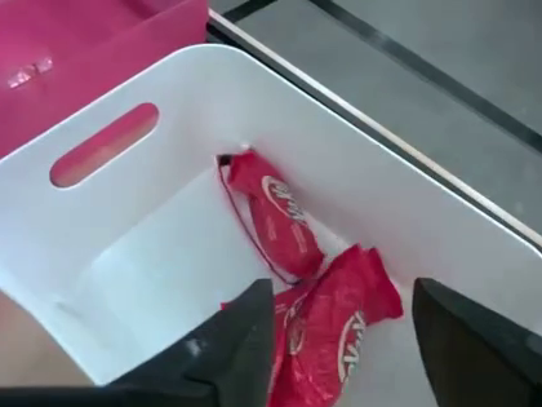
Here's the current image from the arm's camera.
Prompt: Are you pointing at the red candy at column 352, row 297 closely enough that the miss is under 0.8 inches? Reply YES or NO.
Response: NO

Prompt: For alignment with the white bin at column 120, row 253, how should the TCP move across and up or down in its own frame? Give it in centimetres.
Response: left: 11.6 centimetres and down: 3.6 centimetres

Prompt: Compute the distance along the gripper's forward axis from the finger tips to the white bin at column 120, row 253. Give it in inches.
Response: 4.4 inches

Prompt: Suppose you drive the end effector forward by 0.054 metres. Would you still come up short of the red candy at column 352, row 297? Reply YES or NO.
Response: YES

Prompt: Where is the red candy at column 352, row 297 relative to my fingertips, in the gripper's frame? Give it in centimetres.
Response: right: 0.6 centimetres, down: 4.1 centimetres and forward: 7.5 centimetres

